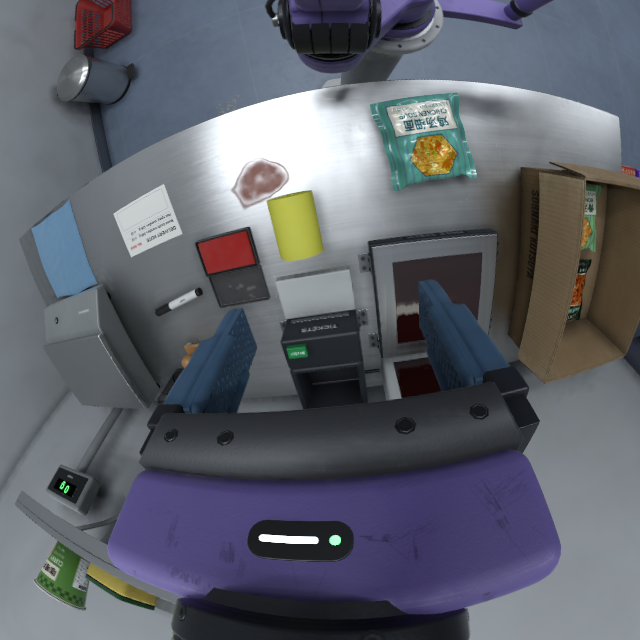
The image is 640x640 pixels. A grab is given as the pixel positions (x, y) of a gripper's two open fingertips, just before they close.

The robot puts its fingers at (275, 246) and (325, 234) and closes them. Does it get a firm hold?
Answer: Yes

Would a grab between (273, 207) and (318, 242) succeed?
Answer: No

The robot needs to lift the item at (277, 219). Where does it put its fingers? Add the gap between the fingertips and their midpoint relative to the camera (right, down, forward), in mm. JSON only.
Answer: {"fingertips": [[269, 230], [324, 219]], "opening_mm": 90, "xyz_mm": [-37, -148, 423]}

